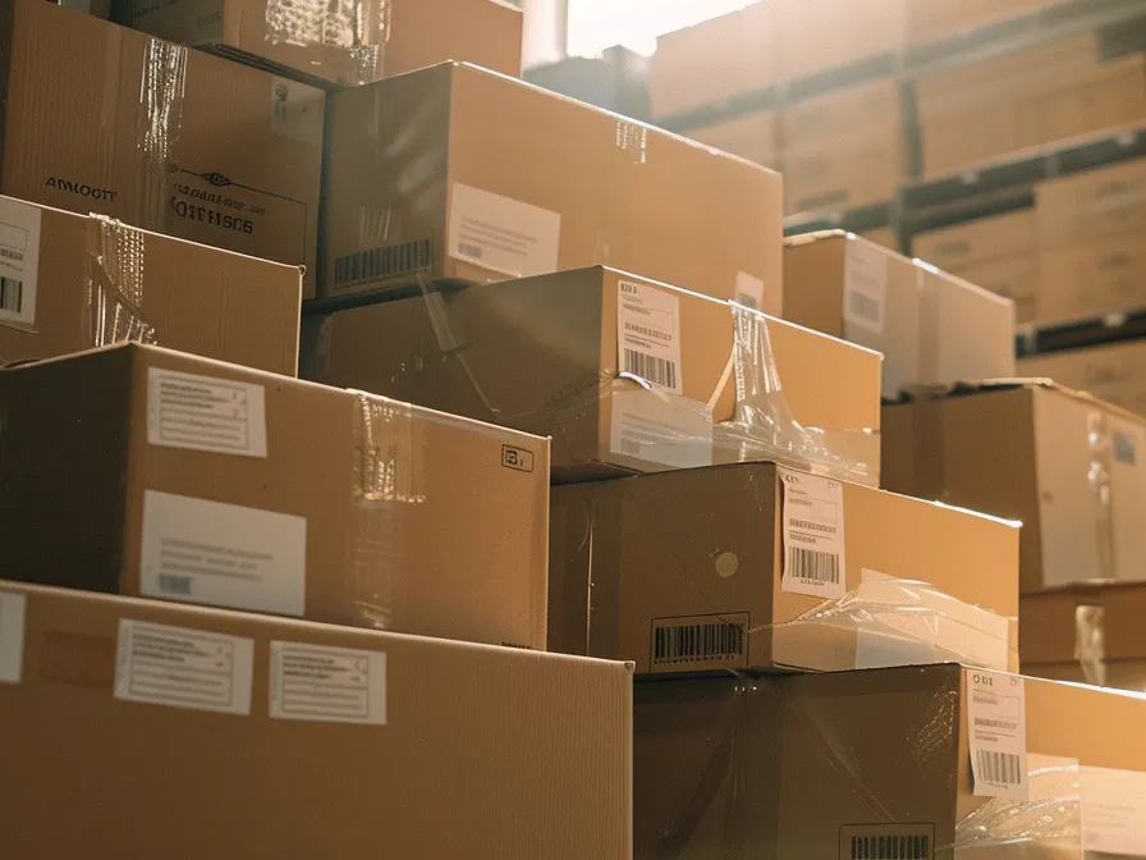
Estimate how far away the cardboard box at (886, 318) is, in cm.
327.1
